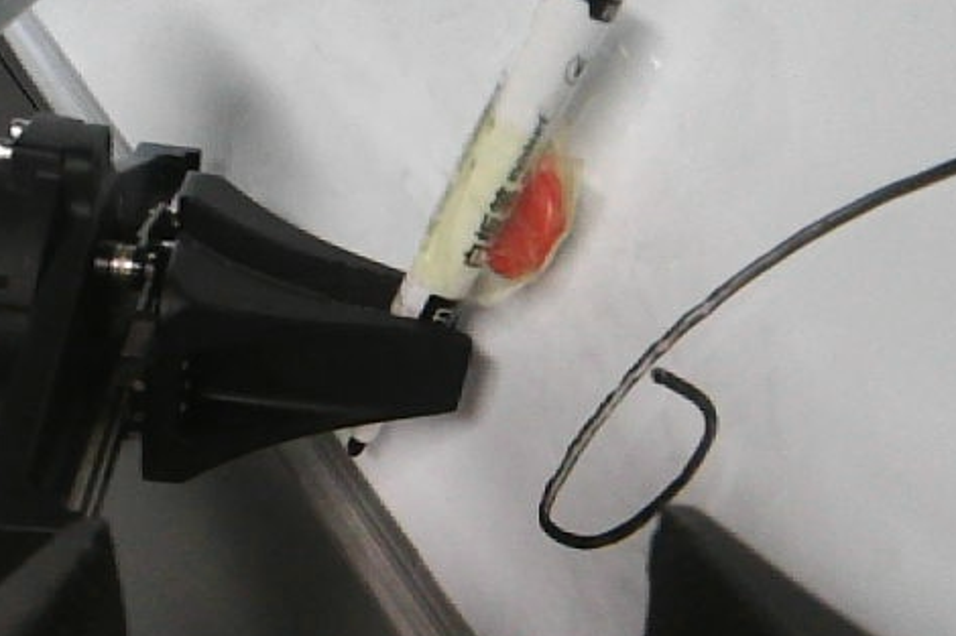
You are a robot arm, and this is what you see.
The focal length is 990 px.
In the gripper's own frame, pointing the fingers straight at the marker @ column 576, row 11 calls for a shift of 3.7 centimeters to the right and 5.8 centimeters up.
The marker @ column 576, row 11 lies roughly 12.3 centimeters from the fingertips.
